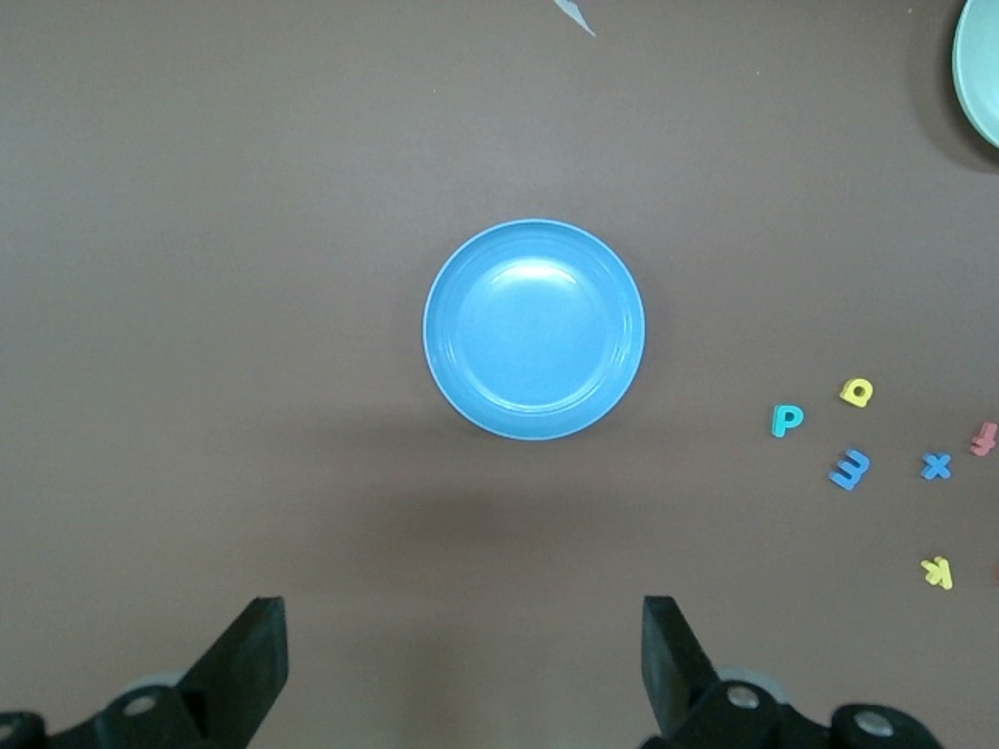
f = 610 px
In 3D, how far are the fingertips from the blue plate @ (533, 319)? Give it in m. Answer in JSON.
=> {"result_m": 0.413}
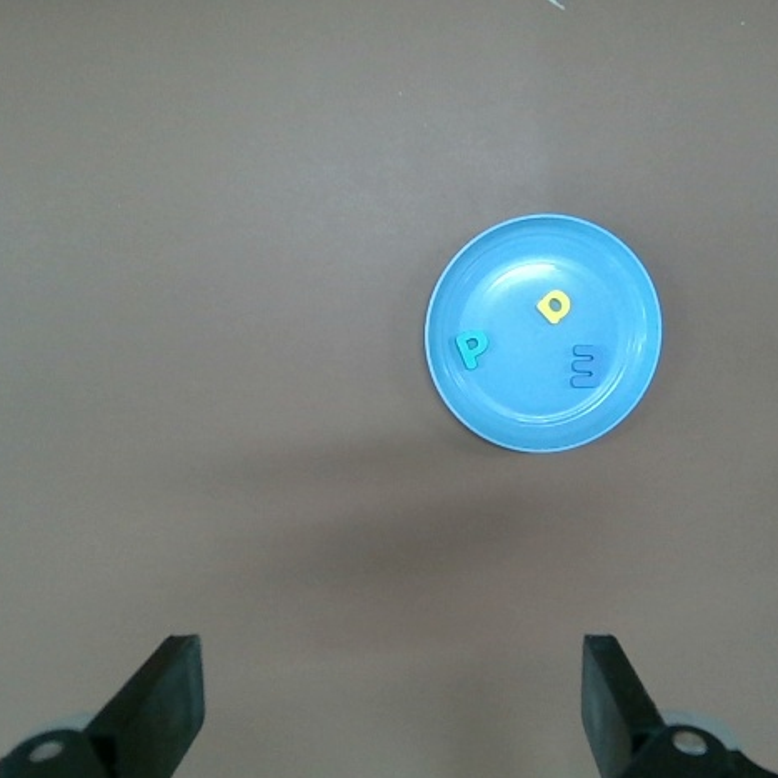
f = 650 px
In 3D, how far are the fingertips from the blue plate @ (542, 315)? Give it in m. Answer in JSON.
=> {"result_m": 0.425}
